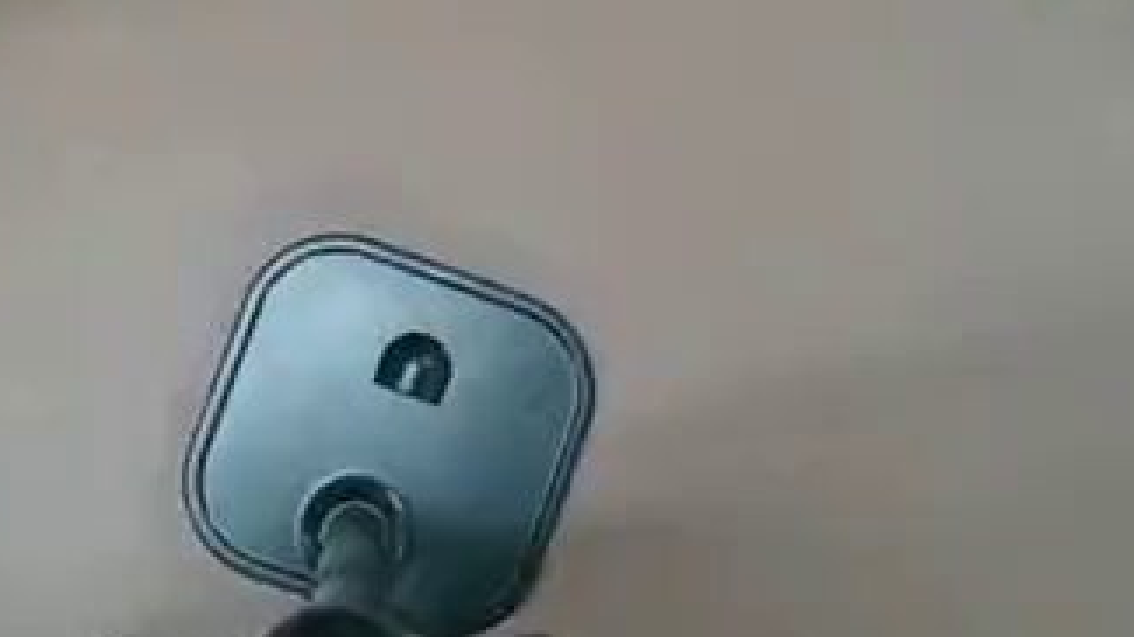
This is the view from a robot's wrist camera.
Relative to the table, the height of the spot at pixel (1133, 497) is 0.0 cm.
